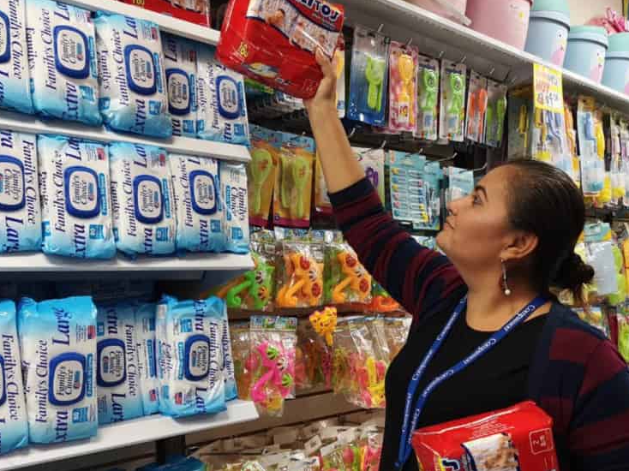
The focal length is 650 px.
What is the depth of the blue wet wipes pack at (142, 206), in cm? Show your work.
Endpoints: (136, 143), (145, 256)
Physical size ≈ 23.7 cm
Size in pixels = √((145 − 136)² + (256 − 143)²) = 113 px
Distance from the camera = focal length × physical size ÷ size in pixels = 650 × 23.7 ÷ 113 = 136.3 cm
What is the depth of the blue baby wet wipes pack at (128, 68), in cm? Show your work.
Endpoints: (128, 17), (137, 136)
Physical size ≈ 24.7 cm
Size in pixels = √((137 − 128)² + (136 − 17)²) = 119 px
Distance from the camera = focal length × physical size ÷ size in pixels = 650 × 24.7 ÷ 119 = 134.9 cm
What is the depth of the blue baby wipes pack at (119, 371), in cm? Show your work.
Endpoints: (112, 305), (121, 421)
Physical size ≈ 25.0 cm
Size in pixels = √((121 − 112)² + (421 − 305)²) = 116 px
Distance from the camera = focal length × physical size ÷ size in pixels = 650 × 25.0 ÷ 116 = 140.1 cm
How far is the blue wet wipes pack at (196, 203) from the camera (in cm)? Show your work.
Endpoints: (193, 156), (201, 252)
Physical size ≈ 21.8 cm
Size in pixels = √((201 − 193)² + (252 − 156)²) = 96 px
Distance from the camera = focal length × physical size ÷ size in pixels = 650 × 21.8 ÷ 96 = 147.6 cm
